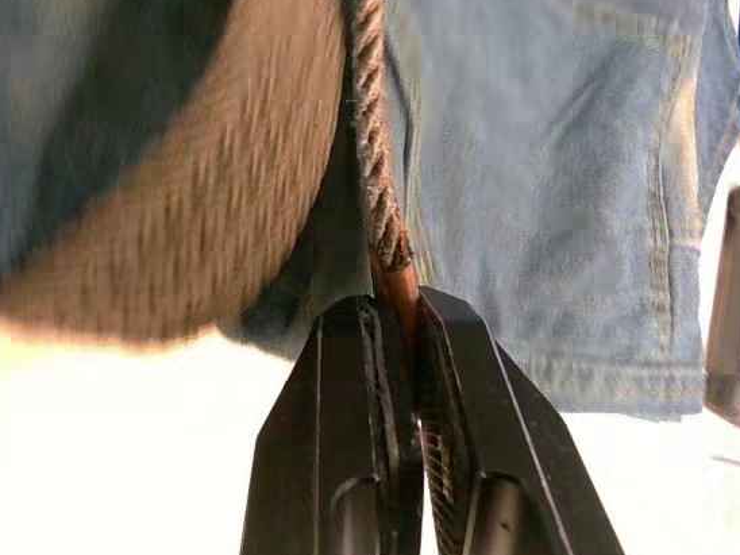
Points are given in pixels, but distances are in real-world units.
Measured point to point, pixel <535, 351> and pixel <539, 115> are 89 millimetres apart.
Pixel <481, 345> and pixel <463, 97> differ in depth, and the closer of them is pixel <481, 345>.
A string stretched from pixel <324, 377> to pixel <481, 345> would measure 22 millimetres.
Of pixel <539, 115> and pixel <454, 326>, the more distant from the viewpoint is pixel <539, 115>.
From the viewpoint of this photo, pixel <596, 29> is 214 millimetres away.
